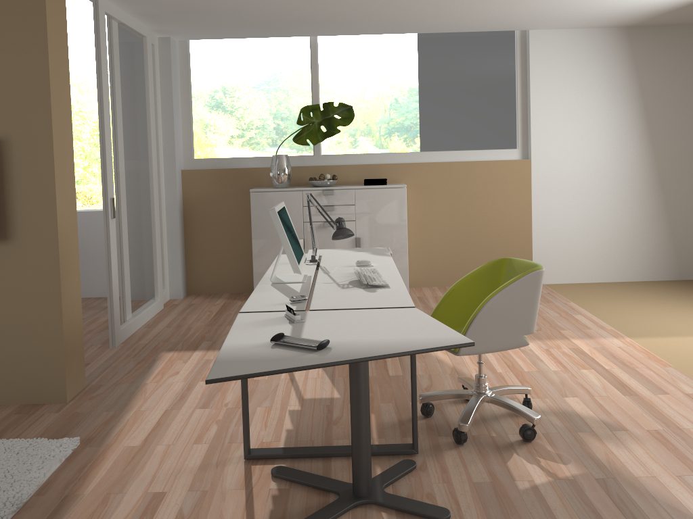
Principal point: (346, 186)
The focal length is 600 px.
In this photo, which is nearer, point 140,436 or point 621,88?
point 140,436

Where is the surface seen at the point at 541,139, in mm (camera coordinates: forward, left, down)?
(6140, -2006, -479)

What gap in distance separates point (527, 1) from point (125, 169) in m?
3.58

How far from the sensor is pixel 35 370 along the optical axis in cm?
346

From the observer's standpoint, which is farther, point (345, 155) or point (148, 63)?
point (345, 155)

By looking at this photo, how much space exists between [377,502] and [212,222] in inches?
166

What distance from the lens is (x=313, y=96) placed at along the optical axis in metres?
6.21

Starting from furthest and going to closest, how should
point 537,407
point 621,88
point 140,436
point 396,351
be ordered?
point 621,88 → point 537,407 → point 140,436 → point 396,351

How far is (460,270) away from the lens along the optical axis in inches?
244

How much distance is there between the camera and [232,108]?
623 centimetres

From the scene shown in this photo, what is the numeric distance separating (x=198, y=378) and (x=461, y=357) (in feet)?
5.72

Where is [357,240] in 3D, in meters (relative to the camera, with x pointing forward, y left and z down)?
(5.79, -0.11, 0.53)

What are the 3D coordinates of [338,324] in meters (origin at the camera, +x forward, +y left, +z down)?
(2.45, 0.03, 0.57)

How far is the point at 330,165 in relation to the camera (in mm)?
6146

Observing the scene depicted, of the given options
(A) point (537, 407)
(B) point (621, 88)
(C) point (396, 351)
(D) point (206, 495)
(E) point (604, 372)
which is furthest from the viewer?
(B) point (621, 88)

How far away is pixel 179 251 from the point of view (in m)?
6.00

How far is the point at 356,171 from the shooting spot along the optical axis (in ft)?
20.2

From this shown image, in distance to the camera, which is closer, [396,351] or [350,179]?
[396,351]

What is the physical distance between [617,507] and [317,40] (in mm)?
4949

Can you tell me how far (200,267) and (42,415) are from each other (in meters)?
2.93

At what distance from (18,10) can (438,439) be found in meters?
3.23

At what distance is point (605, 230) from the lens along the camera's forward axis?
619 cm

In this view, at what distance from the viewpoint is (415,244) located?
619 cm
